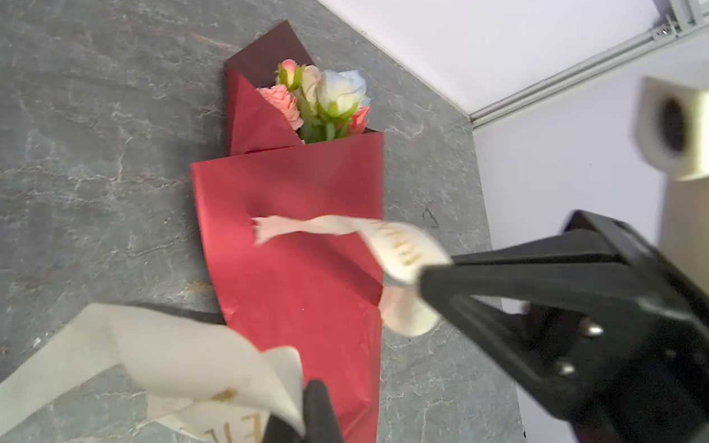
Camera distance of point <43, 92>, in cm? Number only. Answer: 27.6
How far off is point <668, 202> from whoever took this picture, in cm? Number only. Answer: 18.0
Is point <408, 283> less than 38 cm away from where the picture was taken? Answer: Yes
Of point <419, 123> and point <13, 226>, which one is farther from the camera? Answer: point <419, 123>
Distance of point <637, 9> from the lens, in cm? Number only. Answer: 76.1
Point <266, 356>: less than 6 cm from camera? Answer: No
